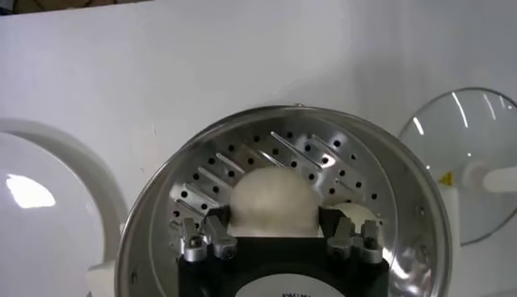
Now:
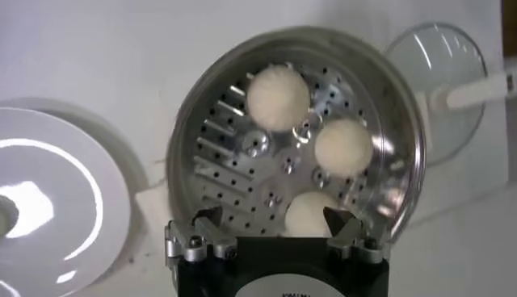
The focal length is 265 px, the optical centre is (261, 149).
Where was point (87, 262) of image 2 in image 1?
out of view
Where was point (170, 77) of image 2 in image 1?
[169, 115]
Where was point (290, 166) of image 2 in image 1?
hidden
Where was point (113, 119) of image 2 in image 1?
[102, 151]
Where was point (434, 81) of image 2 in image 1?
[469, 152]
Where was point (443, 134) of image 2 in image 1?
[473, 212]
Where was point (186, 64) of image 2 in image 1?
[188, 103]
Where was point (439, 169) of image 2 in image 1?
[463, 251]
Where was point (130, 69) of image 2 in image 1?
[128, 101]
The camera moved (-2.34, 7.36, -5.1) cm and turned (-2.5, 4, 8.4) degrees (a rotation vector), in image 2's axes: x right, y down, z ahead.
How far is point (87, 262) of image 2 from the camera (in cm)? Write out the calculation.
In image 1: out of view, so can't triangulate
Estimated depth: about 45.6 cm
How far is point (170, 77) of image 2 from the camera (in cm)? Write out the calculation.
In image 1: (169, 115)
Lens distortion: small
Without the rotation = (169, 115) rotated by (2.5, -4, -8.4) degrees = (142, 118)
Shift in y = 118 - 77 = 41 px
Pixels from centre = 118 - 149 = -31 px
Depth = (focal length * move down - pixels from centre * move ahead) / shift = (265 * 7.36 - (-31) * (-5.1)) / 41 = (1950.4 - 158.1) / 41 = 1792.3 / 41 = 43.7 cm
